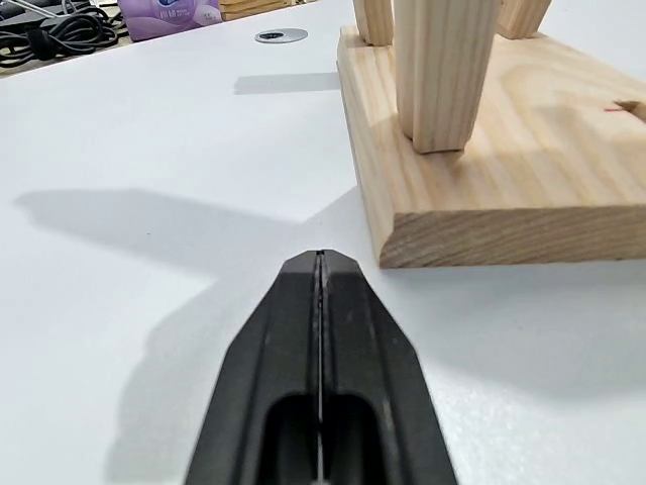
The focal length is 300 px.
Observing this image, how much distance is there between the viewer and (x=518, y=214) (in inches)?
3.74

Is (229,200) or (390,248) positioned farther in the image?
(229,200)

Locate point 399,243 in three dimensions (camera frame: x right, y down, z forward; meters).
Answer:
(0.026, -0.003, 0.101)

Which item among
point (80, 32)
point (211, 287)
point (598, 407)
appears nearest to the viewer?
point (598, 407)

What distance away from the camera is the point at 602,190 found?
9.6 centimetres

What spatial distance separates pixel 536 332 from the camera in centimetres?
9.5

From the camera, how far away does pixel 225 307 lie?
0.11 m

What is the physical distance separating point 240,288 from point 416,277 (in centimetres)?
6.4

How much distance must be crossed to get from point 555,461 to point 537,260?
2.48 inches

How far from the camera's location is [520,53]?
18.3 cm

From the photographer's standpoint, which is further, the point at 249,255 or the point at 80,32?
the point at 80,32

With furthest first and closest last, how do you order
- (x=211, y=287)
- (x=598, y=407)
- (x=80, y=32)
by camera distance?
(x=80, y=32), (x=211, y=287), (x=598, y=407)

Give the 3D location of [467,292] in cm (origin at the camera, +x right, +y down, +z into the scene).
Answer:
(5.0, 1.4, 10.4)

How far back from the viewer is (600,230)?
0.10m

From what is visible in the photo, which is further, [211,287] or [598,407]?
[211,287]

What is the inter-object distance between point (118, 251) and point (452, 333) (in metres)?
0.13

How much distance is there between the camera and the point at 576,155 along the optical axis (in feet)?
0.35

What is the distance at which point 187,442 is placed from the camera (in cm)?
8.0

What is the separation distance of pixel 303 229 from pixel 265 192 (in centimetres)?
3.6

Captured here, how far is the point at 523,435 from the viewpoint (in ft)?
0.26

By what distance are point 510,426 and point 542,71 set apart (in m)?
0.18

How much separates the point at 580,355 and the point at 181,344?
0.406 feet

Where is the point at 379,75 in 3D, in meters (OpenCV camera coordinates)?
(0.031, -0.096, 0.167)
